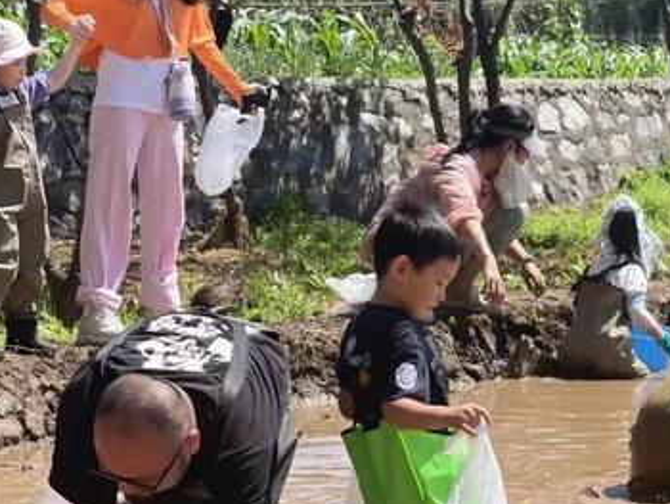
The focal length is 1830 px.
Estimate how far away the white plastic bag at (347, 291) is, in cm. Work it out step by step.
Edges: (325, 285), (376, 276)
True size ≈ 17.0 cm
Apparent size = sqrt((376 - 325)^2 + (285 - 276)^2) = 52 px
Depth = focal length * true size / apparent size = 1830 * 17.0 / 52 = 598.3 cm
